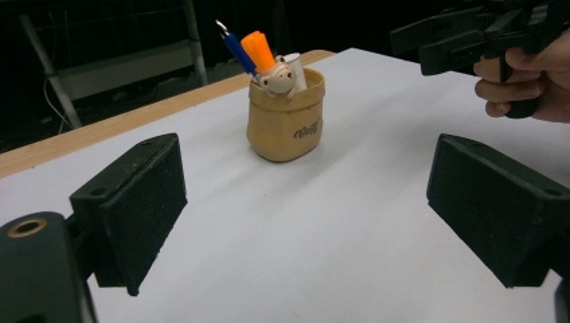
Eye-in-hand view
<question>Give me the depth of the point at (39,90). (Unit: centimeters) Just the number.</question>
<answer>137.8</answer>
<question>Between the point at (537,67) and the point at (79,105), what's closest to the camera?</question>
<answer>point at (537,67)</answer>
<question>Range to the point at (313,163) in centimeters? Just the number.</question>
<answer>31.2</answer>
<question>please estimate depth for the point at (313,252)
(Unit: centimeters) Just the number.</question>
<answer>22.1</answer>
